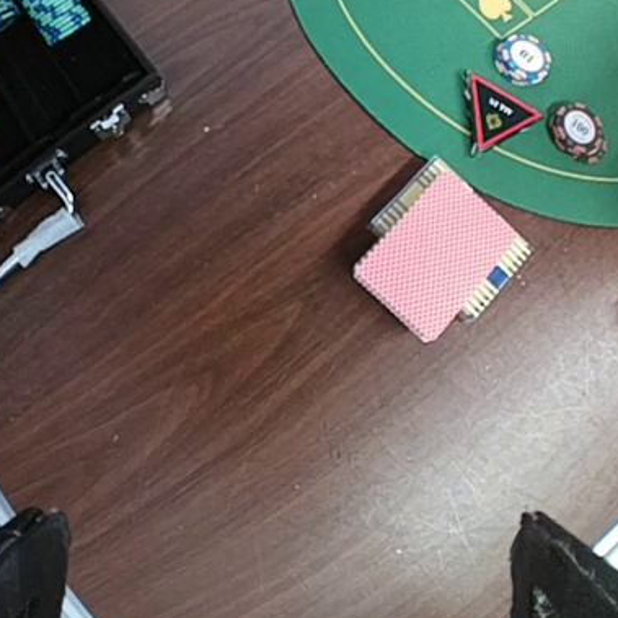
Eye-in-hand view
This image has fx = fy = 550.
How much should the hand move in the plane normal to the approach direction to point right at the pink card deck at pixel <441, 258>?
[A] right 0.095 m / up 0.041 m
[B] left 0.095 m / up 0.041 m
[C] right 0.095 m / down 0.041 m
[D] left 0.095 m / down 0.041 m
[C]
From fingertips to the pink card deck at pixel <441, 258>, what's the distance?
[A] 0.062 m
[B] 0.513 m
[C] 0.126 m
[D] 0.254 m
[D]
